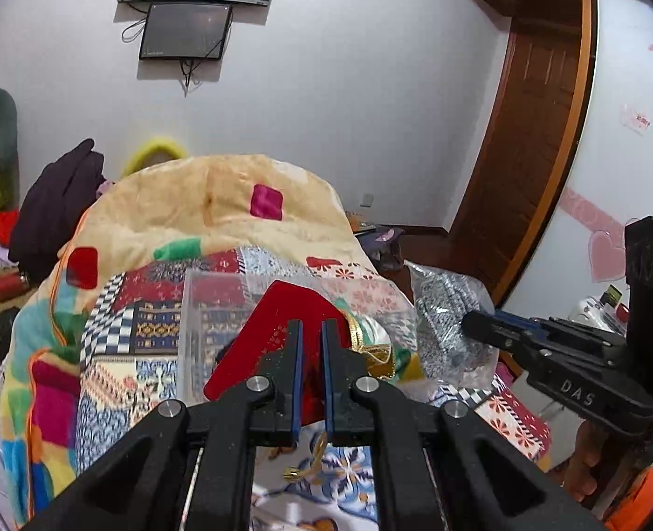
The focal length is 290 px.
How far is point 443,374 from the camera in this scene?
16.9 cm

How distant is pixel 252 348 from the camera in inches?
5.32

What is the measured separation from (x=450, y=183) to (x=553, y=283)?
1.350 meters

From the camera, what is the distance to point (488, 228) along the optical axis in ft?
6.147

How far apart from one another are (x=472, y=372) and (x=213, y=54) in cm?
140.6

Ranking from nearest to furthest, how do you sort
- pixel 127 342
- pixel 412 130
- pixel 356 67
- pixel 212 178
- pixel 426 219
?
1. pixel 127 342
2. pixel 212 178
3. pixel 356 67
4. pixel 412 130
5. pixel 426 219

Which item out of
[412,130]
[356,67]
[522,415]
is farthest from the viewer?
[412,130]

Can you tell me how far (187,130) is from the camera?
1.182 meters

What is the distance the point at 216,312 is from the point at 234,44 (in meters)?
1.322

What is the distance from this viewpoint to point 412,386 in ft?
0.759

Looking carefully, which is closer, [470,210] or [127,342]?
[127,342]

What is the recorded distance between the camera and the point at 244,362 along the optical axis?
0.432 feet

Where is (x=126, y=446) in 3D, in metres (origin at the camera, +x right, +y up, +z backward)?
(-0.047, -0.044, -0.045)

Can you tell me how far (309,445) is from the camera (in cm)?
22.7

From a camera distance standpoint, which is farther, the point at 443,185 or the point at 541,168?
the point at 443,185

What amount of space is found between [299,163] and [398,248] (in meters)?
0.760

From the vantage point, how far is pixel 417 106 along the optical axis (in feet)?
5.160

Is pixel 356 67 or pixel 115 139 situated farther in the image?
pixel 356 67

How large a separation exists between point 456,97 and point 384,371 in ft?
6.978

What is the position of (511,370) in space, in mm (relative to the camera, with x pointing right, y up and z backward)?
(874, -500, -1080)

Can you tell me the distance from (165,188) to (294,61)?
41.13 inches

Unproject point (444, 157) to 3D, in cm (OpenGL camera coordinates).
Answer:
(88.9, 79.5, -190.1)

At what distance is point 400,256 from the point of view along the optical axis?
1.692 metres
